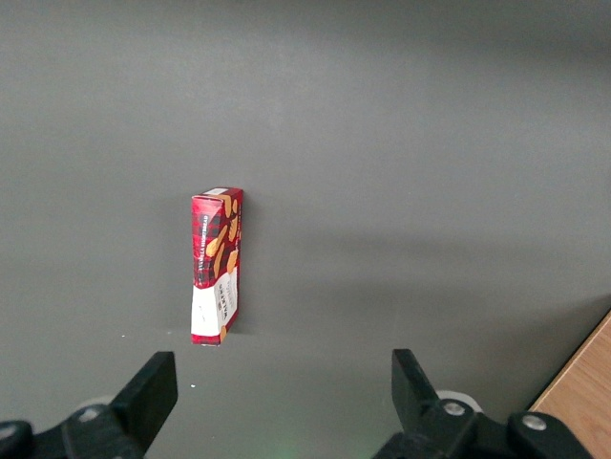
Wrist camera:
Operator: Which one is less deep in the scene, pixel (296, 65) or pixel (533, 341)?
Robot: Pixel (296, 65)
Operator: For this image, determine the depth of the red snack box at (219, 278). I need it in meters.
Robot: 0.517 m
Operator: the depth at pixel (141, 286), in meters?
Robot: 0.567 m
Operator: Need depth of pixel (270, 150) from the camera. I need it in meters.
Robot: 0.516 m
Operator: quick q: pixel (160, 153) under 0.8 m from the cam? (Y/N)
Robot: Y
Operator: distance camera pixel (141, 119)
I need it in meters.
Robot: 0.506 m
